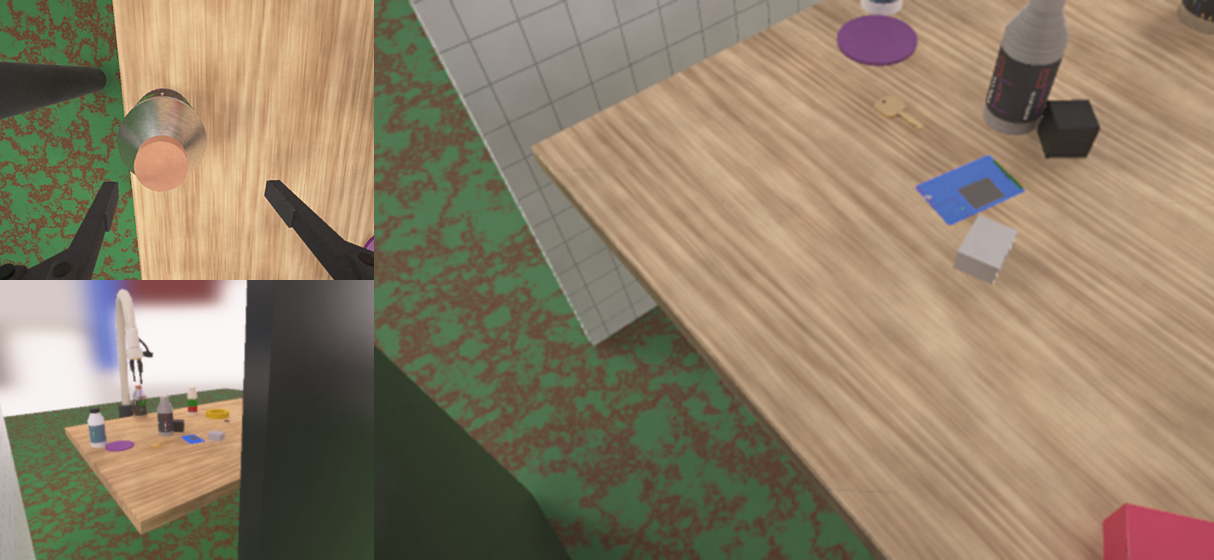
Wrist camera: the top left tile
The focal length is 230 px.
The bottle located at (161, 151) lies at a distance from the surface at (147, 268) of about 27 cm.
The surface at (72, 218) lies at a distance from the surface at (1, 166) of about 36 cm.
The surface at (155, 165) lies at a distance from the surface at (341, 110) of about 26 cm.
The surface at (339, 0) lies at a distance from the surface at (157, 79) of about 21 cm.
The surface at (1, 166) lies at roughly 91 cm from the camera.
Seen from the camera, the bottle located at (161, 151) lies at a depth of 13 cm.
